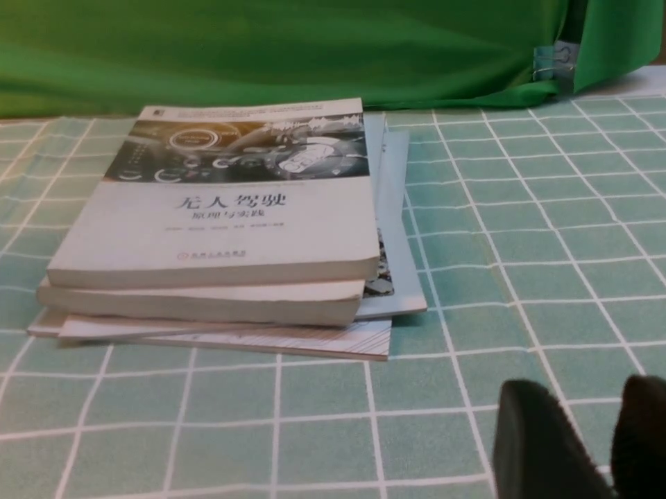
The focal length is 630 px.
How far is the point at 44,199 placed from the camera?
548mm

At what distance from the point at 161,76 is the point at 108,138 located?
83 millimetres

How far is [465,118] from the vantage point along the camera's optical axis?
645 millimetres

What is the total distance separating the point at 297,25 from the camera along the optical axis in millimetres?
618

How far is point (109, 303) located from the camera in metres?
0.378

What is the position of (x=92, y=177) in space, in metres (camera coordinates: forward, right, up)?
(0.577, -0.216, 0.065)

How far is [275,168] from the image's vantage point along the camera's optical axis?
0.470 metres

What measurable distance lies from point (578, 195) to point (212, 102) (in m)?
0.368

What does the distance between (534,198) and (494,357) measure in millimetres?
191

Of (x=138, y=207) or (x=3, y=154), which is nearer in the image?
(x=138, y=207)

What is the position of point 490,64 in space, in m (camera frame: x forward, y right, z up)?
(0.642, 0.160, 0.188)

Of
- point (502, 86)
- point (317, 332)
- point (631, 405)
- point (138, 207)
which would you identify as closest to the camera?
point (631, 405)

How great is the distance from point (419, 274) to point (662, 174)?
24.4cm

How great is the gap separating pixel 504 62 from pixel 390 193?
0.240m

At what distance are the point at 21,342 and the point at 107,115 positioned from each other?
345 millimetres

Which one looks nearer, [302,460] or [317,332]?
[302,460]

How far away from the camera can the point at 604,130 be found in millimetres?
594

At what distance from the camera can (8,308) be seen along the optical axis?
42.4cm

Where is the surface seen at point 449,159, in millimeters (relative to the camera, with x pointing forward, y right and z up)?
(570, 106, 82)

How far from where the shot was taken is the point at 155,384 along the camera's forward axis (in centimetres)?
35.6

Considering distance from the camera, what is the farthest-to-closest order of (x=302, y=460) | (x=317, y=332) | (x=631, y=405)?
(x=317, y=332), (x=302, y=460), (x=631, y=405)

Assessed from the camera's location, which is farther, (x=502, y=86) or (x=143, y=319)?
(x=502, y=86)

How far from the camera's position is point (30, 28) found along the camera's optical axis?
0.630 meters
